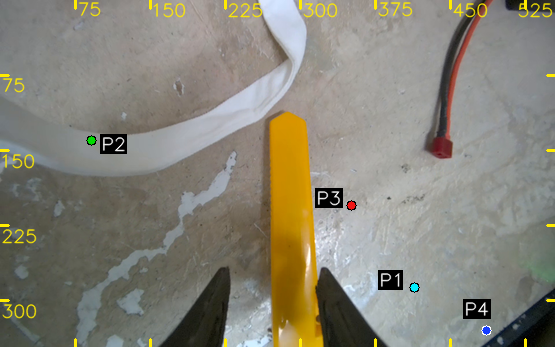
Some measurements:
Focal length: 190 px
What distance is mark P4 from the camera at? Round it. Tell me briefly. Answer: The depth is 0.14 m.
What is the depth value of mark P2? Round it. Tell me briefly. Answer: 0.12 m.
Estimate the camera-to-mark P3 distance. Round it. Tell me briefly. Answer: Maybe 0.13 m.
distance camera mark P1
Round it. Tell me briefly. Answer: I'd say 0.14 m.
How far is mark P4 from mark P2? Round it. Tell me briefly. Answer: Best guess: 0.29 m.
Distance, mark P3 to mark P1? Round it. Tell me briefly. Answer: My estimate is 0.07 m.
